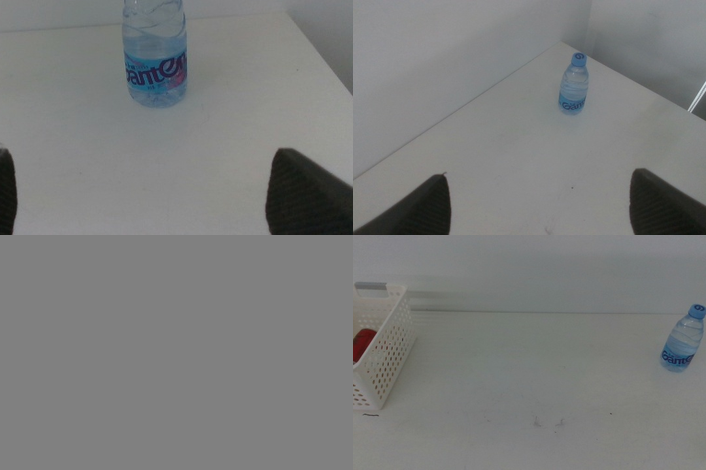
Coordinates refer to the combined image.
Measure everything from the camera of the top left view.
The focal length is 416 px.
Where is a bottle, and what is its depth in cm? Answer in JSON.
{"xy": [154, 28], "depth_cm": 39.4}
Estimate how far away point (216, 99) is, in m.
0.447
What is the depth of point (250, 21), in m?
0.616
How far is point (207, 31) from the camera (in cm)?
59.5
